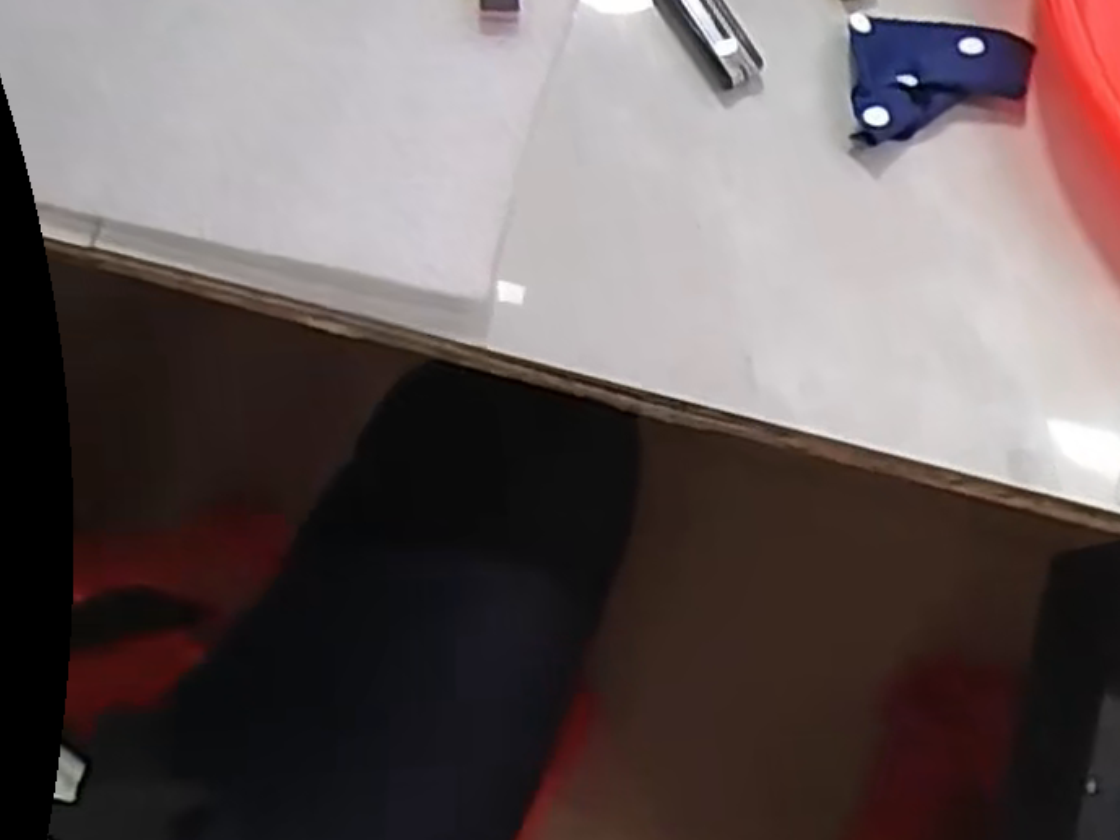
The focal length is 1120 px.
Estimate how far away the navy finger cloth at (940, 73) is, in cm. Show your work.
Opposite edges: (850, 77), (1030, 77)
Actual span ≈ 5.9 cm
Apparent span = 1030 − 850 = 180 px
Distance from the camera = focal length × actual span ÷ apparent span = 1120 × 5.9 ÷ 180 = 36.7 cm
